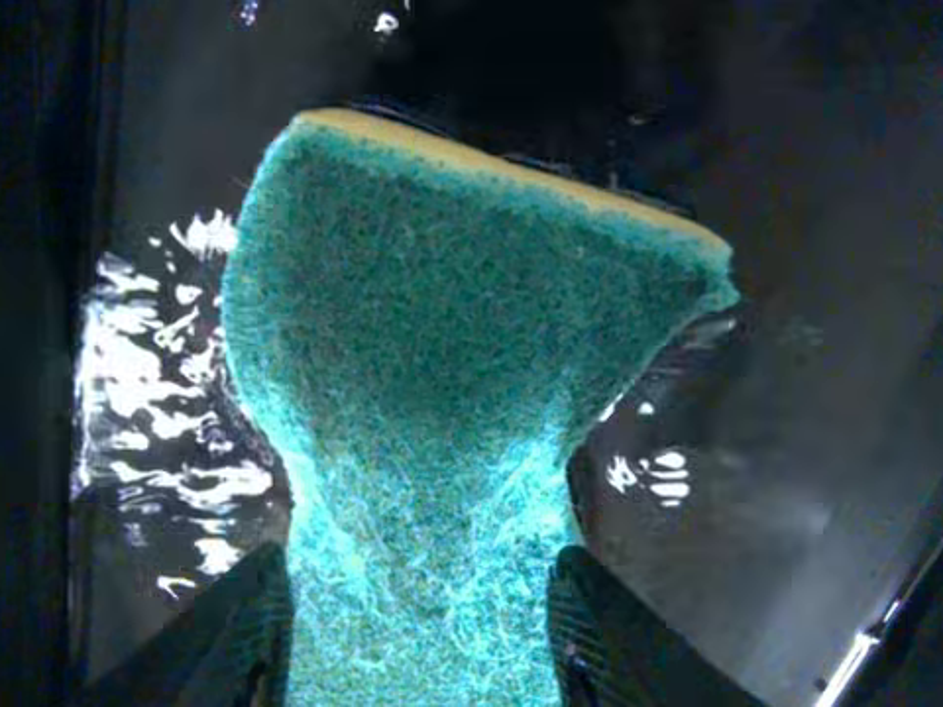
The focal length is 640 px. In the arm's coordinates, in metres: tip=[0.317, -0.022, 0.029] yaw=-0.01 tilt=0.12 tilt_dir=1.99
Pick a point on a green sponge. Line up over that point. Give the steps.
Green sponge: pixel (454, 393)
Spot straight below the gripper: (413, 556)
Error right in the picture ≈ 0.006 m
Error up in the picture ≈ 0.028 m
Picture right, in the arm's axes = (cos(yaw), sin(yaw)) = (cos(-0.01), sin(-0.01)) = (1.000, -0.010)
Picture up, in the arm's axes = (-sin(yaw), cos(yaw)) = (0.010, 1.000)
Move = error right × picture right + error up × picture up = 0.006 × (1.000, -0.010) + 0.028 × (0.010, 1.000) = (0.006, 0.028) m
Goal = tip + move = (0.317, -0.022) + (0.006, 0.028) = (0.323, 0.006) m
Distance to move = √(0.006² + 0.028²) = 0.029 m
Lined up already (within 0.02 m)? 0.029 ≥ 0.02, so no
